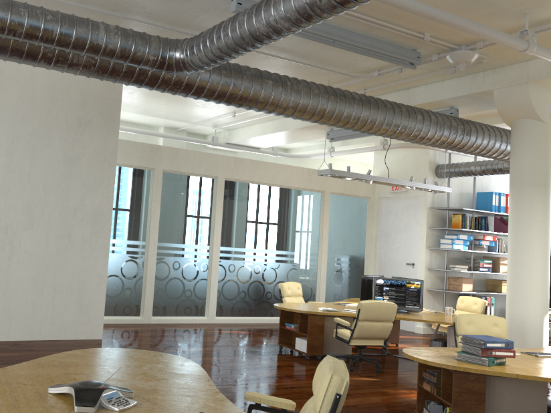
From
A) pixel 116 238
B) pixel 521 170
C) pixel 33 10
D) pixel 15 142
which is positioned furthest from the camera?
pixel 116 238

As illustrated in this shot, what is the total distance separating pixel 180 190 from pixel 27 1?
5628 millimetres

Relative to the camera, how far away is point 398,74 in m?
9.49

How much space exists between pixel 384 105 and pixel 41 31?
4888 millimetres

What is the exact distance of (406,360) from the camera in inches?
395

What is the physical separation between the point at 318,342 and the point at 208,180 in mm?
4487

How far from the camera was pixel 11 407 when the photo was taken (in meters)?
2.94

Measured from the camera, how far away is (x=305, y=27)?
4662 mm

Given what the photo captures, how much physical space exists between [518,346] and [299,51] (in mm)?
5045

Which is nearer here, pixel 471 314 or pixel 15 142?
pixel 471 314

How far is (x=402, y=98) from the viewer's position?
10362 millimetres

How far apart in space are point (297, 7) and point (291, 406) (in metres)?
2.83

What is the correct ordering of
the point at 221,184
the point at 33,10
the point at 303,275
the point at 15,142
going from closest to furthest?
the point at 33,10 < the point at 15,142 < the point at 221,184 < the point at 303,275

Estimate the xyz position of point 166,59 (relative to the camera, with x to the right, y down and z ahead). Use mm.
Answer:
(-1088, -1477, 5811)

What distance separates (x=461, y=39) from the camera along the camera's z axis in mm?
7911

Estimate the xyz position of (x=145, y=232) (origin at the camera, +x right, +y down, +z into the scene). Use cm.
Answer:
(-254, 52, 1140)

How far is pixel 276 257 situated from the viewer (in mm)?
13335

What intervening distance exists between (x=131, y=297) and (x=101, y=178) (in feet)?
9.77

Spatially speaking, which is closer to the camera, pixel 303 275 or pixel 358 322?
pixel 358 322

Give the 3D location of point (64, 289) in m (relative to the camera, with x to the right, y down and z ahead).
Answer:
(-3.24, 1.29, 8.82)

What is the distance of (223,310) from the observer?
12466 mm

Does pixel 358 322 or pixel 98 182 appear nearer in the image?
pixel 358 322

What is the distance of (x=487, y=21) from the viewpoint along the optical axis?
23.9 ft
